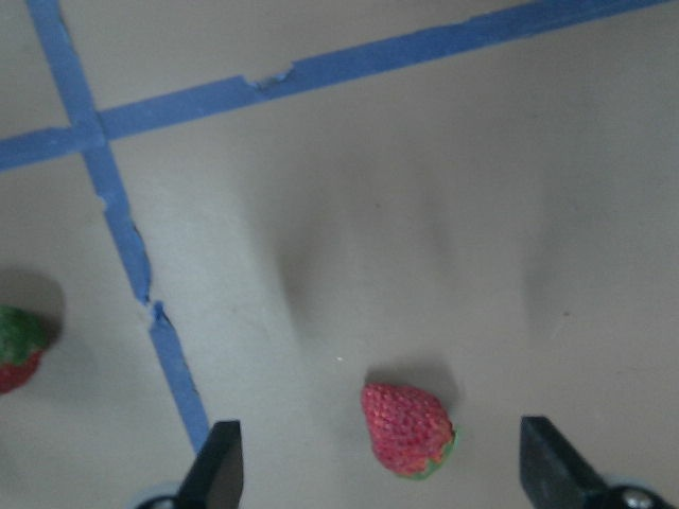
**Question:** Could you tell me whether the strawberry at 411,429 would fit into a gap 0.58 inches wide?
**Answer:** no

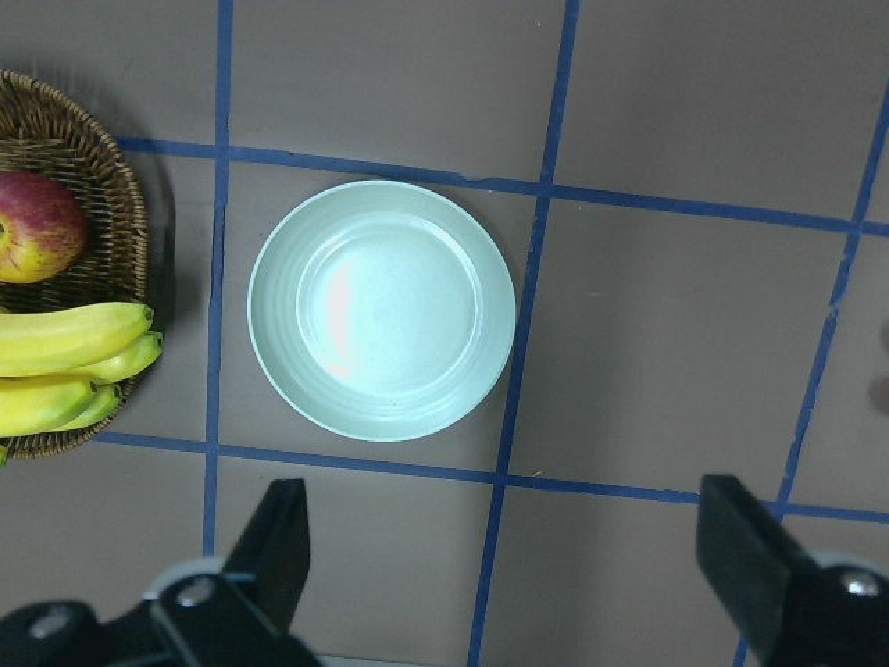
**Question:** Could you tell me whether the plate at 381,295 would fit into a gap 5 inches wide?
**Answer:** no

